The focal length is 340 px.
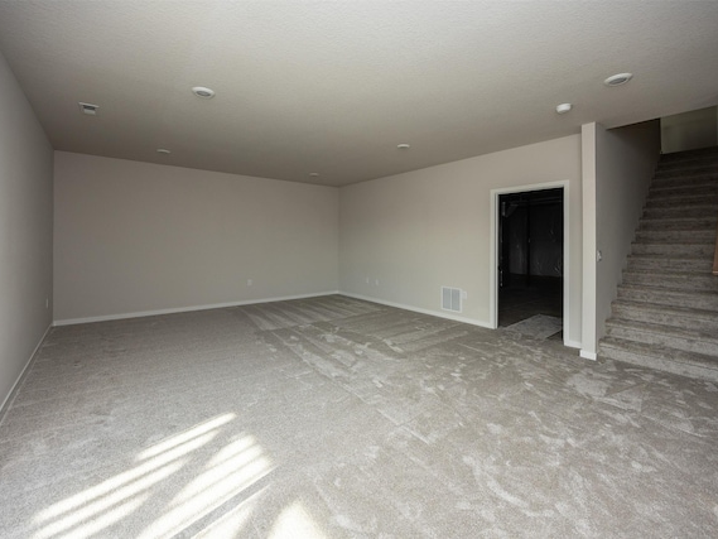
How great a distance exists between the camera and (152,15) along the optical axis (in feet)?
6.38

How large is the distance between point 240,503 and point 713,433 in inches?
114

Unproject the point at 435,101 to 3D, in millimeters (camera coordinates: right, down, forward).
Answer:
(696, -1508, 3040)

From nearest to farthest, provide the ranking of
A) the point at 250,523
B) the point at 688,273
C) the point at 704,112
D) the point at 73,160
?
the point at 250,523 < the point at 688,273 < the point at 73,160 < the point at 704,112

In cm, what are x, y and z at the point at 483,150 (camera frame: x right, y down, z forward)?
(172, -163, 464)

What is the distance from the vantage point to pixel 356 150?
4.67m

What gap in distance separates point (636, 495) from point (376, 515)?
1277 mm

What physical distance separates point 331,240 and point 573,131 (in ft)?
16.8

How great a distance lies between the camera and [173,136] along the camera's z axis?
13.6 ft

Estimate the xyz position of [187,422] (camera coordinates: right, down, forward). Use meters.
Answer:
(-1.18, 1.05, 2.37)

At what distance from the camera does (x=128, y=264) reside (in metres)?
5.52

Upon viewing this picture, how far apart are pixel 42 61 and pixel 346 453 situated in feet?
11.1

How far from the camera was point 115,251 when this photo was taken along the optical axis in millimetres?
5403

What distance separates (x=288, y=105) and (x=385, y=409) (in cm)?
276

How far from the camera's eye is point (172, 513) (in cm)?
157

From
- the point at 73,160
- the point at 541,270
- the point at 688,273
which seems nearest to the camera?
the point at 688,273

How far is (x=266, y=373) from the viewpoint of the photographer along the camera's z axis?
127 inches

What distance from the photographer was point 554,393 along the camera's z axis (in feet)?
8.94

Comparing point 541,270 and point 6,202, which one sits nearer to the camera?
point 6,202

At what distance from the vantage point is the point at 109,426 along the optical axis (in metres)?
2.33

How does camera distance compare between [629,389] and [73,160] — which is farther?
[73,160]

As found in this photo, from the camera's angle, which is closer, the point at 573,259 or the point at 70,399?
the point at 70,399

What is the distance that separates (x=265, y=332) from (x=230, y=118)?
2.66 meters
